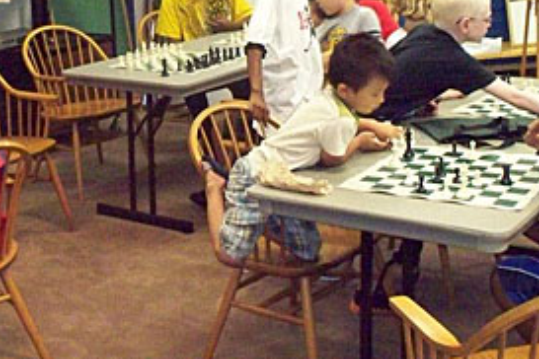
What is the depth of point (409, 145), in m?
2.90
